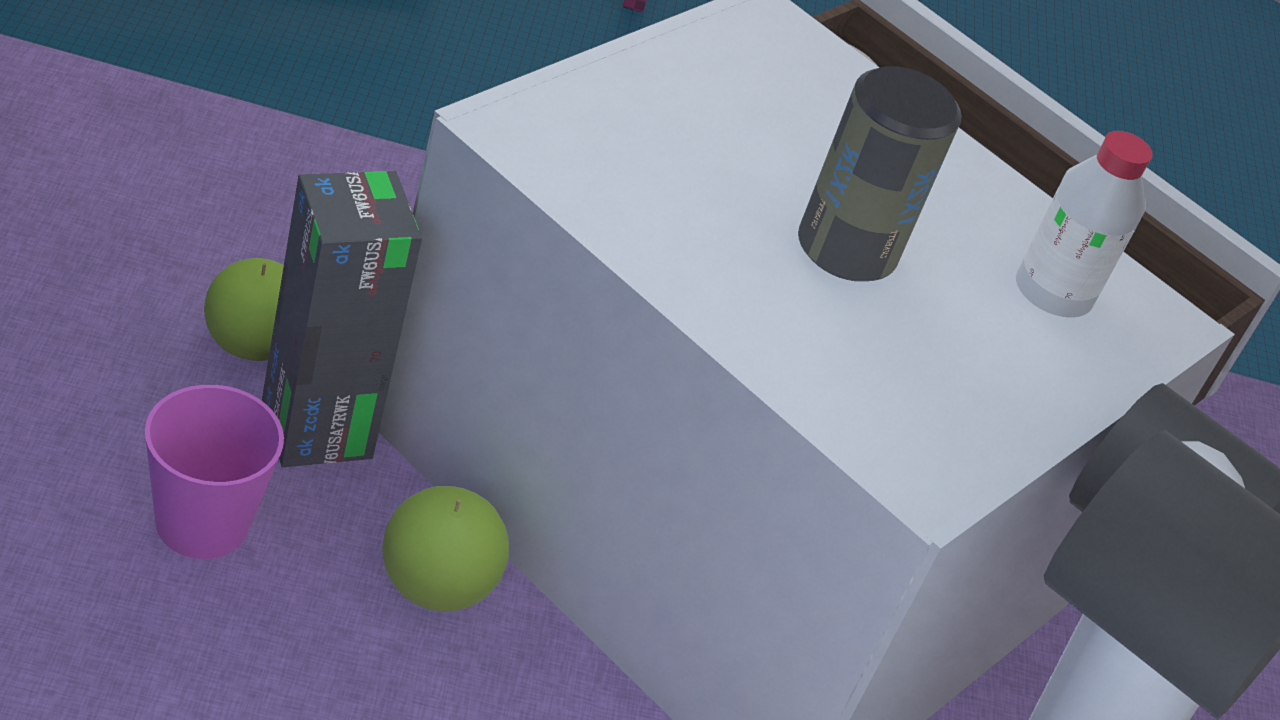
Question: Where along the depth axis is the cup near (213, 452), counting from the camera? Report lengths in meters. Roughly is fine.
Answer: 1.4 meters

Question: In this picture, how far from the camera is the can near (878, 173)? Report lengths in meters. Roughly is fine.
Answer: 1.2 meters

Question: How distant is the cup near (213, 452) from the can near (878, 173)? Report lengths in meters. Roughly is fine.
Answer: 0.5 meters

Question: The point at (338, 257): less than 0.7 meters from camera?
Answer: no

